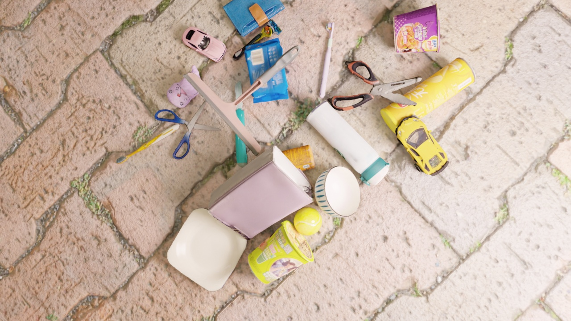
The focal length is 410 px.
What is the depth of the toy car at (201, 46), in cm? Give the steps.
Edge pixels: (184, 32), (224, 54)
Actual size across the view ≈ 11.9 cm
Size in the image = sqrt((224 - 184)^2 + (54 - 32)^2) = 46 px
Depth = focal length * actual size / size in the image = 410 * 11.9 / 46 = 106.1 cm
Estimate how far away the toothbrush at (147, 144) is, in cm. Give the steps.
Edge pixels: (116, 163), (179, 125)
Actual size across the view ≈ 18.9 cm
Size in the image = sqrt((179 - 116)^2 + (163 - 125)^2) = 74 px
Depth = focal length * actual size / size in the image = 410 * 18.9 / 74 = 104.7 cm
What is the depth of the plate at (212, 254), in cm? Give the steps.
Edge pixels: (179, 231), (234, 268)
Actual size across the view ≈ 16.2 cm
Size in the image = sqrt((234 - 179)^2 + (268 - 231)^2) = 66 px
Depth = focal length * actual size / size in the image = 410 * 16.2 / 66 = 100.6 cm
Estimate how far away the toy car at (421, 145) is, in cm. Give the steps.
Edge pixels: (401, 120), (439, 172)
Actual size across the view ≈ 14.5 cm
Size in the image = sqrt((439 - 401)^2 + (172 - 120)^2) = 64 px
Depth = focal length * actual size / size in the image = 410 * 14.5 / 64 = 92.9 cm
